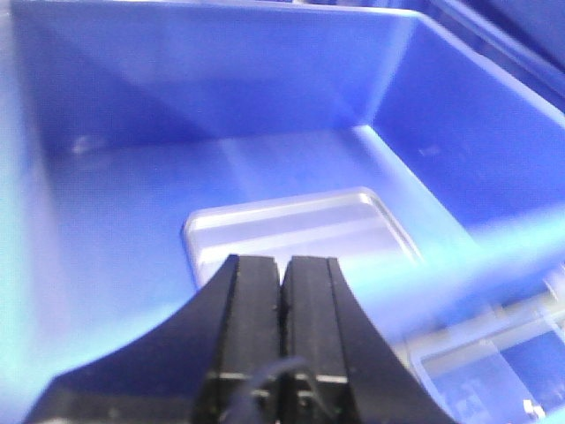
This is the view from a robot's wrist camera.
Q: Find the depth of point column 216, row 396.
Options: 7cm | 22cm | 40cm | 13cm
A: 7cm
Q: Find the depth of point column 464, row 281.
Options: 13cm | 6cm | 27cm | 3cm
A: 27cm
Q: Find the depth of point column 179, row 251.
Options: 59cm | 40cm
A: 40cm
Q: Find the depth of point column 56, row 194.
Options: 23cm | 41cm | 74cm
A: 41cm
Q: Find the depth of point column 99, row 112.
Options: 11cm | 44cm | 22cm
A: 44cm
